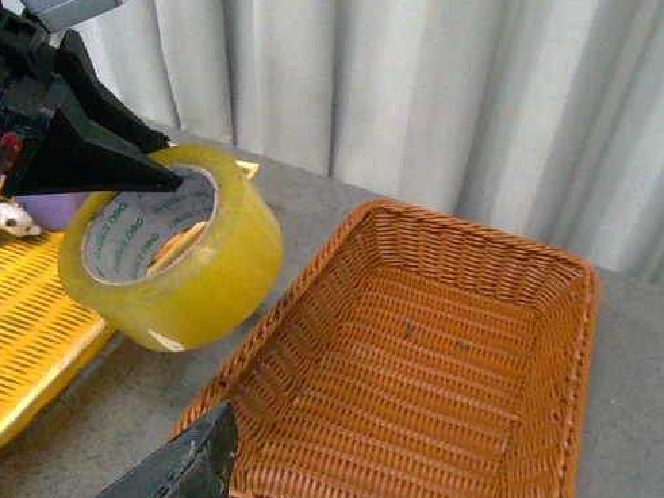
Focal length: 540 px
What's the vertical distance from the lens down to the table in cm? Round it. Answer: roughly 36 cm
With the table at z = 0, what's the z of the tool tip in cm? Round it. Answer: roughly 28 cm
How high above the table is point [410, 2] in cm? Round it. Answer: roughly 23 cm
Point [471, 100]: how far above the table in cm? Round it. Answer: roughly 15 cm
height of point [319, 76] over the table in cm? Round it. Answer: roughly 13 cm
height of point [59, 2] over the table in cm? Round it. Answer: roughly 28 cm
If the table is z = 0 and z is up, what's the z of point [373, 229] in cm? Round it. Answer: roughly 5 cm
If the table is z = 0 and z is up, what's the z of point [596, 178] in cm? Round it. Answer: roughly 9 cm
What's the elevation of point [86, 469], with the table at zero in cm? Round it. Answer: roughly 0 cm
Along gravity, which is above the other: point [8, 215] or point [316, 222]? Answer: point [8, 215]
